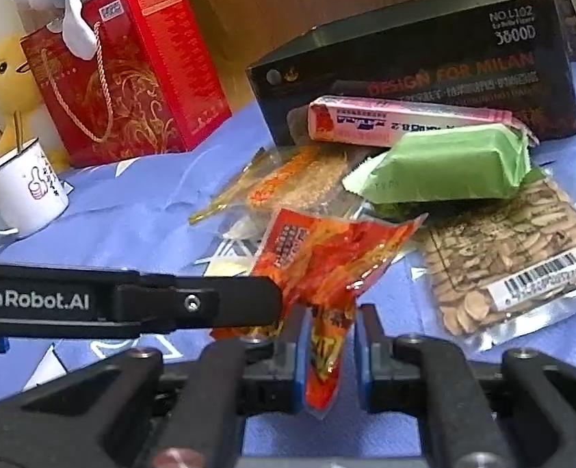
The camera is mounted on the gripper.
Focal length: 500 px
Query: If I drew a straight line from the spot at (32, 153) to the spot at (100, 418), how long would it be? Answer in centimeters. Use a full sentence.
Result: Taking depth into account, the spot at (32, 153) and the spot at (100, 418) are 51.4 centimeters apart.
Query: Quick sanity check: the spot at (473, 77) more than 21 centimeters out from the camera? Reply YES or NO.
Result: YES
Query: The spot at (342, 411) is how far from the camera? Answer in centimeters. Use a full sentence.
Result: Seen from the camera, the spot at (342, 411) lies at a depth of 17.1 centimeters.
Query: Which of the spot at (100, 418) and the spot at (304, 426) is the camera farther from? Use a full sentence.
Result: Looking at the spot at (100, 418) and the spot at (304, 426), the one further back is the spot at (304, 426).
Query: Tell me the distance from the viewpoint to the spot at (223, 46). Answer in centimeters. Use a full sentence.
Result: Looking through the camera, the spot at (223, 46) is about 59.0 centimeters away.
Query: What distance separates the spot at (537, 265) from the camera? Answer in centimeters. Use a full sentence.
Result: The spot at (537, 265) has a depth from the camera of 17.5 centimeters.
Query: I'd like the distance from the camera to the spot at (32, 153). Answer in centimeters. Use a full sentence.
Result: The photo places the spot at (32, 153) at a depth of 50.1 centimeters.
